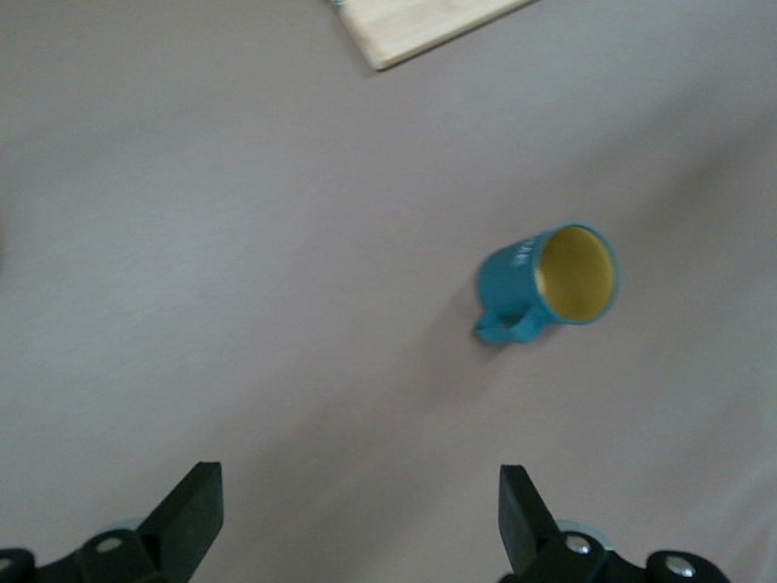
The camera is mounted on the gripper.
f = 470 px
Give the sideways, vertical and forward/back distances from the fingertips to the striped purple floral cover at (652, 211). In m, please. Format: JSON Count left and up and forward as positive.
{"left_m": null, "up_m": null, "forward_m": null}
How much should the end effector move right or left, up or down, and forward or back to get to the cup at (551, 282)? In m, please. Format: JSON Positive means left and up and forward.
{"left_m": -0.154, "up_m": 0.052, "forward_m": 0.266}
